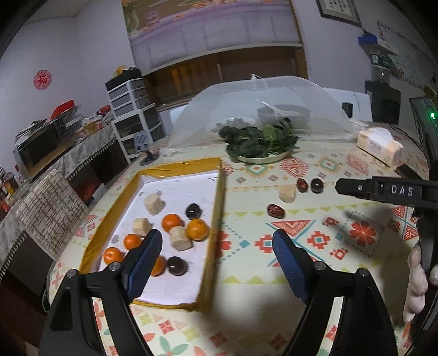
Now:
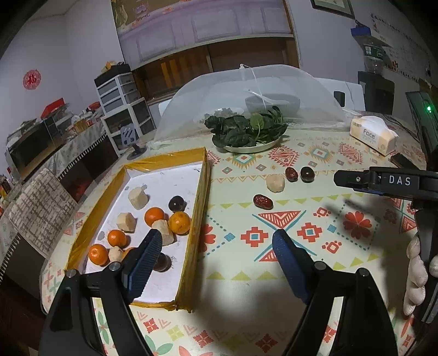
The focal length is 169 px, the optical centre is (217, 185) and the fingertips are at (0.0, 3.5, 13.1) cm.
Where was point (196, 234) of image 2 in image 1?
[213, 240]
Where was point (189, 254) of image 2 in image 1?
[207, 259]
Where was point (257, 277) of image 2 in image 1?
[270, 281]
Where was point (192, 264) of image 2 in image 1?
[209, 268]
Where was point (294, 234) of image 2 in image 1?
[304, 241]
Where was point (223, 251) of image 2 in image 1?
[238, 257]
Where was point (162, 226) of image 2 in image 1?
[179, 232]
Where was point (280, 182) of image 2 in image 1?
[292, 192]
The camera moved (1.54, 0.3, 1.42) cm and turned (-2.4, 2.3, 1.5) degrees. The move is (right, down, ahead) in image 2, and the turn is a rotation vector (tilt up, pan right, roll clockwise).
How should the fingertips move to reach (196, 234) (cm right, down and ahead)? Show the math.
In image 1: (213, 240)
Lens distortion: too large to triangulate
Depth by eye: about 20.8 cm
Right of the camera: about -2.8 cm
Down from the camera: about 6.2 cm
From the fingertips = (right, down, depth) - fingertips = (-2.8, 6.2, 20.8) - (0.0, 3.5, 13.1) = (-2.8, 2.7, 7.7) cm
Between the fingers? no
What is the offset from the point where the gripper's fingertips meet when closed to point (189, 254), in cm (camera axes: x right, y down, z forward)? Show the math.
In image 1: (207, 259)
Lens distortion: too large to triangulate
Depth by eye: about 17.5 cm
Right of the camera: about -3.2 cm
Down from the camera: about 7.6 cm
From the fingertips = (right, down, depth) - fingertips = (-3.2, 7.6, 17.5) - (0.0, 3.5, 13.1) = (-3.2, 4.1, 4.4) cm
Between the fingers? no
